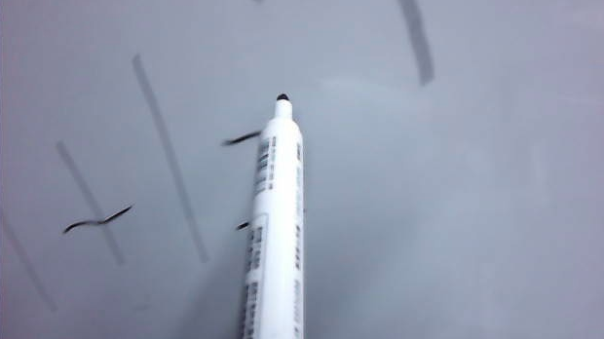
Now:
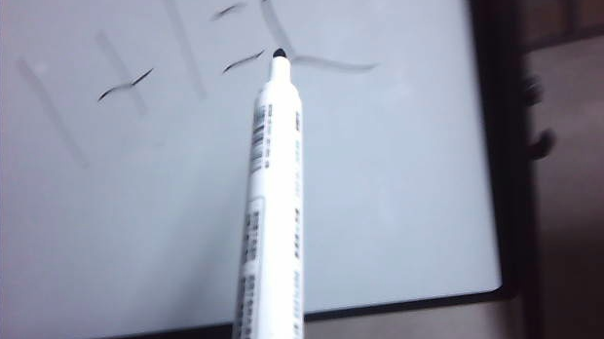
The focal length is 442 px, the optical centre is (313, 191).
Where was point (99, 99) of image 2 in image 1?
[65, 232]
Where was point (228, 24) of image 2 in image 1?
[242, 160]
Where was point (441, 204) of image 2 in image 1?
out of view
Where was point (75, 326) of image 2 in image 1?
out of view
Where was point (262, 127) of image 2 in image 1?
moved
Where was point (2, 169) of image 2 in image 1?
out of view
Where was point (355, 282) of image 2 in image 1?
out of view
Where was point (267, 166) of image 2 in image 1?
moved
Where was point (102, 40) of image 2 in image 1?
[65, 156]
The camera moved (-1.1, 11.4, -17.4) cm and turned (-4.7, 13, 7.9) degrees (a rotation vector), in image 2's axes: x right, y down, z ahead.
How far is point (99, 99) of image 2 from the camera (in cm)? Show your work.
Same point in image 1: (65, 232)
Lens distortion: small
Without the rotation = (65, 232) rotated by (4.7, -13, -7.9) degrees = (-78, 247)
Shift in x = -78 - 99 = -177 px
Pixels from centre = -78 - 313 = -391 px
Depth = (focal length · move right - pixels from centre · move ahead) / shift = (442 · (-1.1) - (-391) · (-17.4)) / (-177) = (-486.2 - 6803.4) / (-177) = -7289.6 / (-177) = 41.2 cm
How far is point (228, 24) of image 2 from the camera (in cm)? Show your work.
Same point in image 1: (242, 160)
Lens distortion: small
Without the rotation = (242, 160) rotated by (4.7, -13, -7.9) degrees = (126, 138)
Shift in y = 138 - 24 = 114 px
Pixels from centre = 138 - 191 = -53 px
Depth = (focal length · move down - pixels from centre · move ahead) / shift = (442 · 11.4 - (-53) · (-17.4)) / 114 = (5038.8 - 922.2) / 114 = 4116.6 / 114 = 36.1 cm
